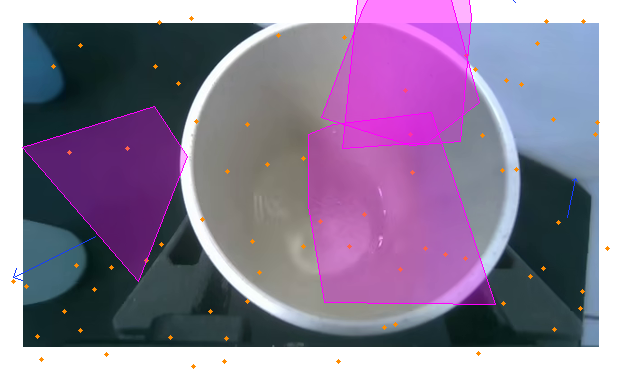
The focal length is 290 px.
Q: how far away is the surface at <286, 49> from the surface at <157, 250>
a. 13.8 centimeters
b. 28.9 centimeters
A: b.
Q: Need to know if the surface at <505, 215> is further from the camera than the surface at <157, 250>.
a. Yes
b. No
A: b.
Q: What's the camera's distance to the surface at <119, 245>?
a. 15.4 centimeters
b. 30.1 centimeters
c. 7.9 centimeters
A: b.
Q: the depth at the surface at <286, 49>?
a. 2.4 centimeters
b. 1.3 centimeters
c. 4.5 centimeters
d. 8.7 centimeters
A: d.
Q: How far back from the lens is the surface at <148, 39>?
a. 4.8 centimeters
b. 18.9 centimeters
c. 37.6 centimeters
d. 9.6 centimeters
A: c.
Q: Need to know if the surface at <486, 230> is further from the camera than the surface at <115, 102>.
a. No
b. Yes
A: a.
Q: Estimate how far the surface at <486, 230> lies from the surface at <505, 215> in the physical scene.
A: 0.5 centimeters
